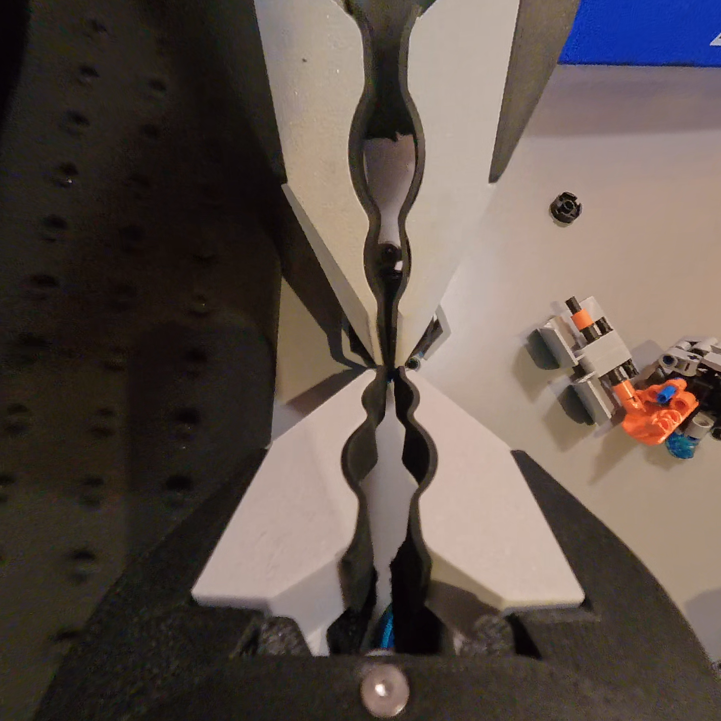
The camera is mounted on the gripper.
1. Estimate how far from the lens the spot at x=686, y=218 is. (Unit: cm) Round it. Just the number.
24
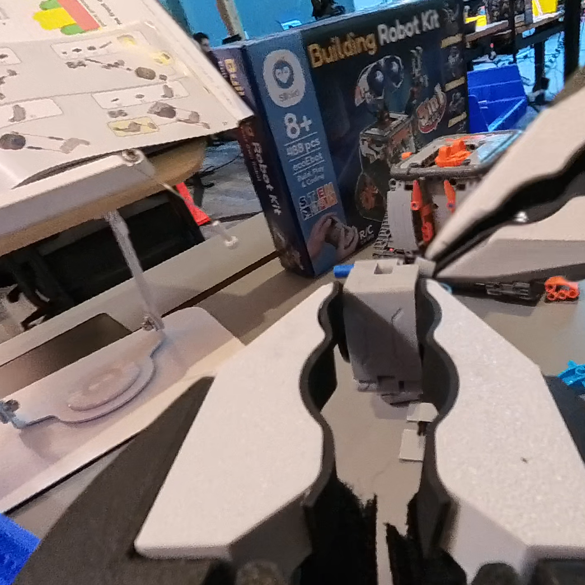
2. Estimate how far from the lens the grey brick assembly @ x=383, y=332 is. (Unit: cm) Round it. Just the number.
15
